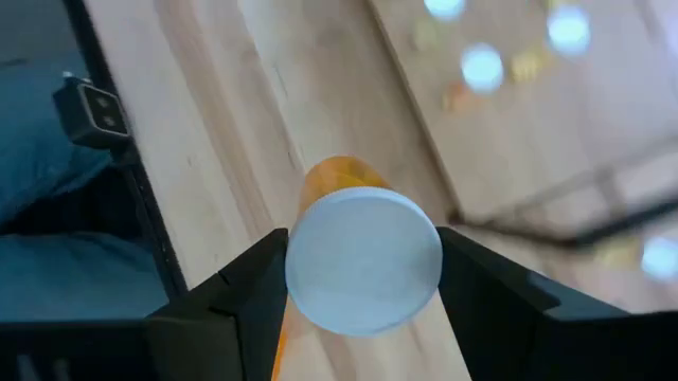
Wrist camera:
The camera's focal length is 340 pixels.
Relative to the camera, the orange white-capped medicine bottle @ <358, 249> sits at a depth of 98 millimetres.
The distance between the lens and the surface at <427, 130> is 281 millimetres.
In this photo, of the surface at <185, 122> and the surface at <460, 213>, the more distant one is the surface at <185, 122>.
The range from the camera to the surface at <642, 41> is 273 millimetres.
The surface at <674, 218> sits 305 millimetres from the camera.
